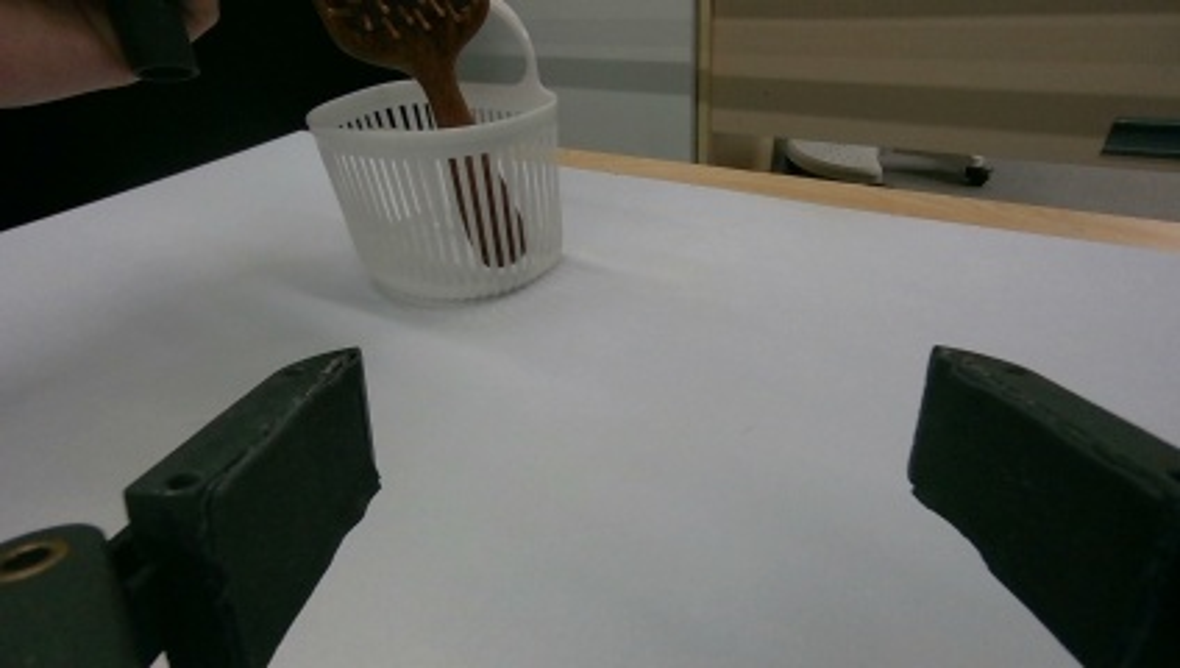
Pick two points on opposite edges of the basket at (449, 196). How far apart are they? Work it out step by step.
Physical size ≈ 12.4 cm
Edge pixels: (344, 216), (555, 122)
Size in pixels = √((555 - 344)² + (216 - 122)²) = 231 px
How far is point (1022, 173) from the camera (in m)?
1.704
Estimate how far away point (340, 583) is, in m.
0.191
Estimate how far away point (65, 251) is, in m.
0.436
